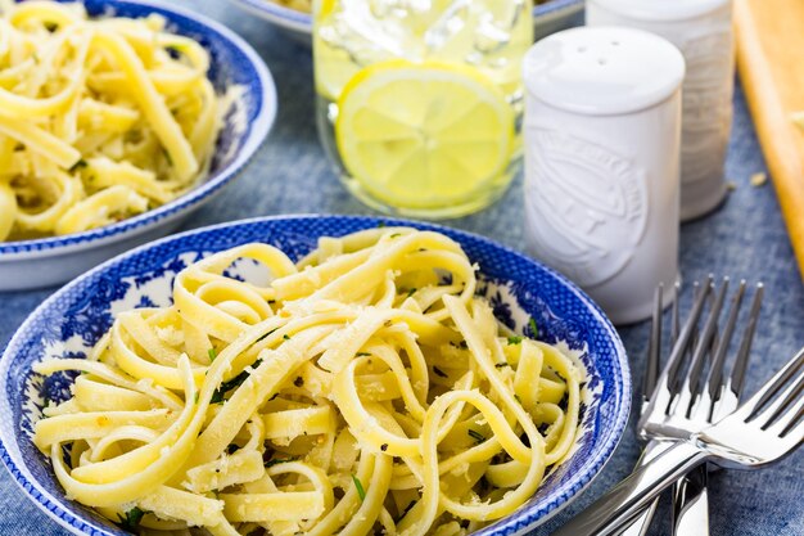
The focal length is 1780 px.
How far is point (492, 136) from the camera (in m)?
0.549
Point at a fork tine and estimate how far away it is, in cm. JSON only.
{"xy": [705, 342], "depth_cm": 48.5}
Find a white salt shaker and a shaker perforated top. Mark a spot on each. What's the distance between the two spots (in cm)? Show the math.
White salt shaker: at (605, 163), depth ≈ 49.7 cm
Shaker perforated top: at (603, 70), depth ≈ 49.3 cm
Offset in the image plane ≈ 2.6 cm
Depth offset = 49.7 − 49.3 = 0.4 cm
Distance = √(offset in the image plane² + depth offset²) = √(2.6² + 0.4²) = 2.6 cm
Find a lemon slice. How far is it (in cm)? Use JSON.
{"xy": [423, 133], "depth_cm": 54.9}
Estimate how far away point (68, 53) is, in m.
0.569
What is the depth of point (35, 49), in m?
0.566
